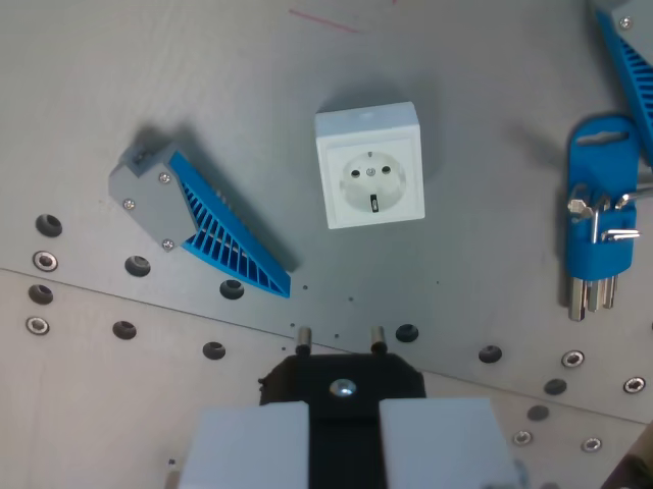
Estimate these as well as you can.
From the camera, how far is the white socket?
37.9 cm
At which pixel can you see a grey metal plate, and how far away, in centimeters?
x=204, y=82, 39.2 cm
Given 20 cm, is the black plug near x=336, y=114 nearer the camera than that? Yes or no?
Can't see any black plug
